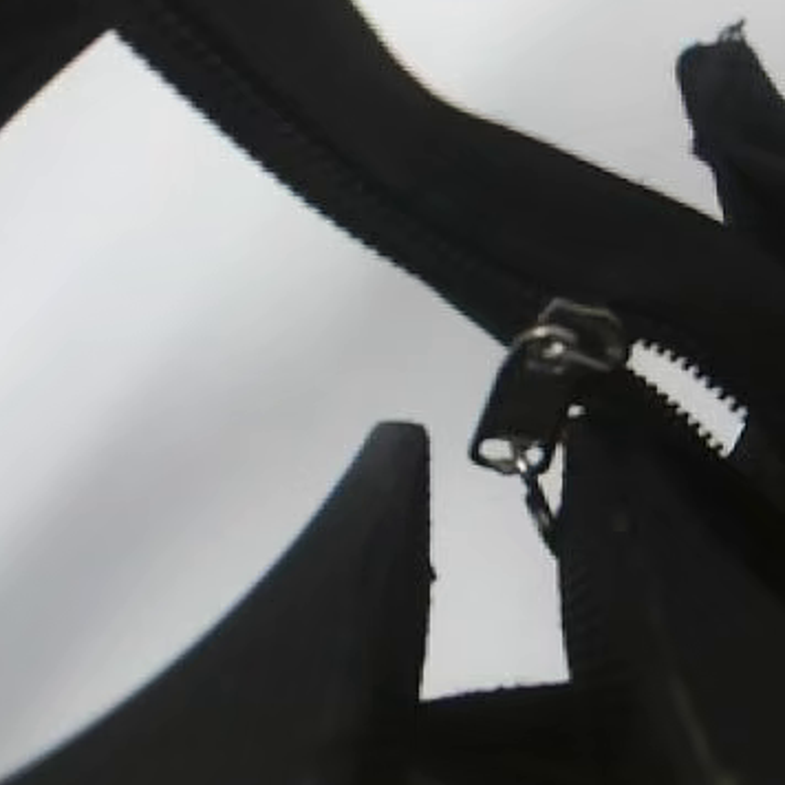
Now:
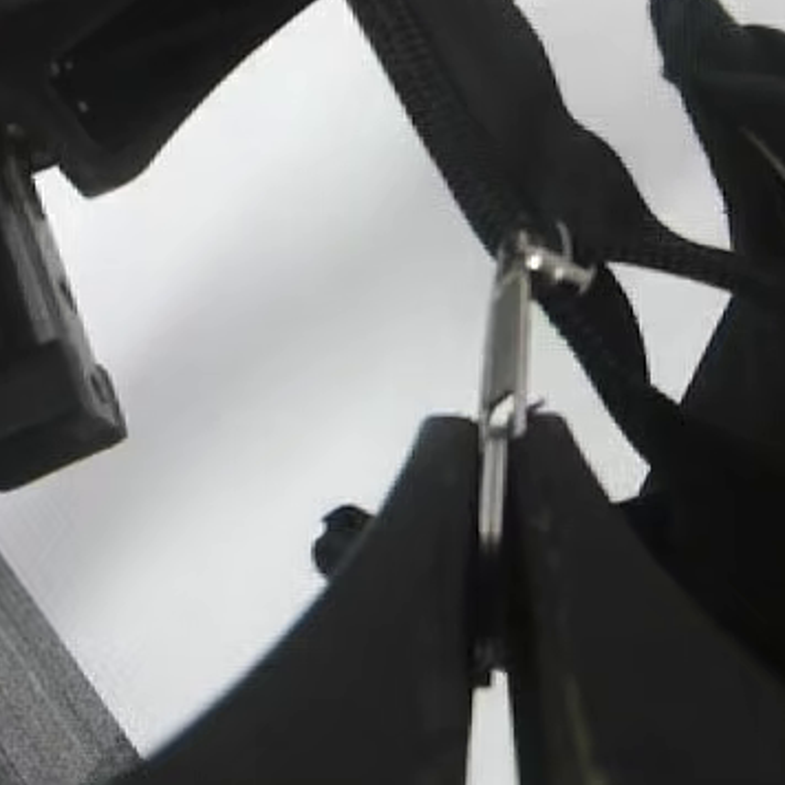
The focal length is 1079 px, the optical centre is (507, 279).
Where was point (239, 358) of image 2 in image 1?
[169, 492]
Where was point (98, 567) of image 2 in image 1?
[12, 741]
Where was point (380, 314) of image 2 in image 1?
[325, 437]
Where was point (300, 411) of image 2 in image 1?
[237, 552]
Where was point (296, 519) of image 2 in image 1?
hidden
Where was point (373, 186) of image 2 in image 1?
[315, 292]
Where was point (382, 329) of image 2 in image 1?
[327, 455]
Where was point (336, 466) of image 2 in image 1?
hidden
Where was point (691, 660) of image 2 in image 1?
on the gripper
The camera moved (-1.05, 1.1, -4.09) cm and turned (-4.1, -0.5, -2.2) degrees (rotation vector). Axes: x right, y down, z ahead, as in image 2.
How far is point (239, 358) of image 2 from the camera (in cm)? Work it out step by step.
In image 1: (169, 492)
Lens distortion: small
Without the rotation = (169, 492) rotated by (4.1, 0.5, 2.2) degrees = (177, 400)
Parallax in x = 177 - 239 = -62 px
Pixels from centre = 177 - 507 = -330 px
Depth = (focal length * move right - pixels from centre * move ahead) / parallax = (1079 * (-1.05) - (-330) * (-4.09)) / (-62) = (-1132.95 - 1349.7) / (-62) = -2482.65 / (-62) = 40.0 cm
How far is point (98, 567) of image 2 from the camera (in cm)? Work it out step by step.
In image 1: (12, 741)
Lens distortion: small
Without the rotation = (12, 741) rotated by (4.1, 0.5, 2.2) degrees = (21, 632)
Parallax in x = 21 - 98 = -77 px
Pixels from centre = 21 - 507 = -486 px
Depth = (focal length * move right - pixels from centre * move ahead) / parallax = (1079 * (-1.05) - (-486) * (-4.09)) / (-77) = (-1132.95 - 1987.74) / (-77) = -3120.69 / (-77) = 40.5 cm
